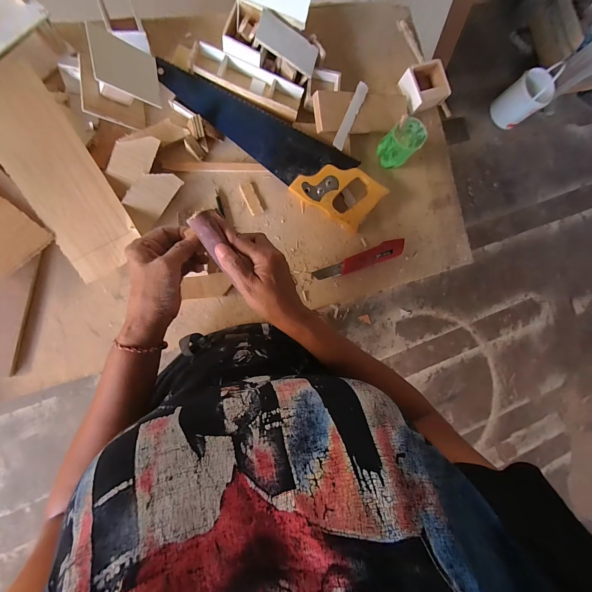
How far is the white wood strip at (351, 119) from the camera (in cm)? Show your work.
Edges: (364, 83), (337, 148)
Physical size ~ 12.2 cm
Size in the image = sqrt((364 - 337)**2 + (148 - 83)**2) = 70 px
Focal length ~ 290 px
Depth = focal length * physical size / size in the image = 290 * 12.2 / 70 = 50.5 cm
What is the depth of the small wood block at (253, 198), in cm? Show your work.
Edges: (243, 182), (259, 216)
Physical size ~ 6.3 cm
Size in the image = sqrt((259 - 243)**2 + (216 - 182)**2) = 38 px
Depth = focal length * physical size / size in the image = 290 * 6.3 / 38 = 48.1 cm
